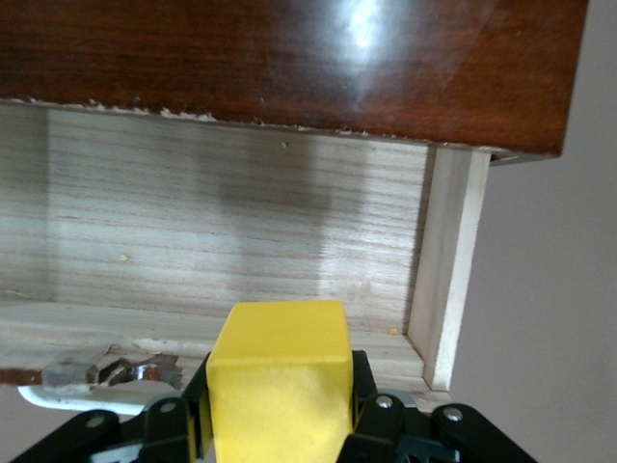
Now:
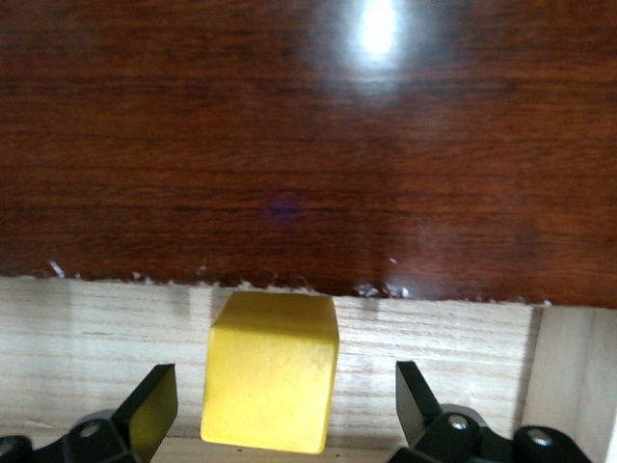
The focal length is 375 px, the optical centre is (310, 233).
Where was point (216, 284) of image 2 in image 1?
[146, 109]
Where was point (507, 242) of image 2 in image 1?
[339, 88]
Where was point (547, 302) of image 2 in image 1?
[367, 130]
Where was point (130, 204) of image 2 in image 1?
[90, 52]
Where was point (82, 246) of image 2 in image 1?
[56, 79]
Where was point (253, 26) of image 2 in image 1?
out of view
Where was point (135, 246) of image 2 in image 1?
[92, 81]
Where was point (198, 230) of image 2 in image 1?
[135, 71]
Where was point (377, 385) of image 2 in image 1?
[296, 268]
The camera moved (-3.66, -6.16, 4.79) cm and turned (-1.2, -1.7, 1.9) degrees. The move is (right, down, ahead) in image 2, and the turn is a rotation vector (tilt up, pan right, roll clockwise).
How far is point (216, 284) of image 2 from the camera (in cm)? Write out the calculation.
Match in image 1: (146, 109)
Lens distortion: small
Without the rotation = (146, 109) rotated by (1.2, 1.7, -1.9) degrees = (154, 107)
Disparity in y = 107 - 284 = -177 px
Pixels from centre = 107 - 233 = -126 px
Depth = (focal length · move down - pixels from centre · move ahead) / disparity = (375 · (-6.16) - (-126) · 4.79) / (-177) = (-2310 - (-603.54)) / (-177) = -1706.46 / (-177) = 9.6 cm
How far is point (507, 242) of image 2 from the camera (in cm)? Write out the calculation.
Match in image 1: (339, 88)
Lens distortion: small
Without the rotation = (339, 88) rotated by (1.2, 1.7, -1.9) degrees = (345, 77)
Disparity in y = 77 - 242 = -165 px
Pixels from centre = 77 - 233 = -156 px
Depth = (focal length · move down - pixels from centre · move ahead) / disparity = (375 · (-6.16) - (-156) · 4.79) / (-165) = (-2310 - (-747.24)) / (-165) = -1562.76 / (-165) = 9.5 cm
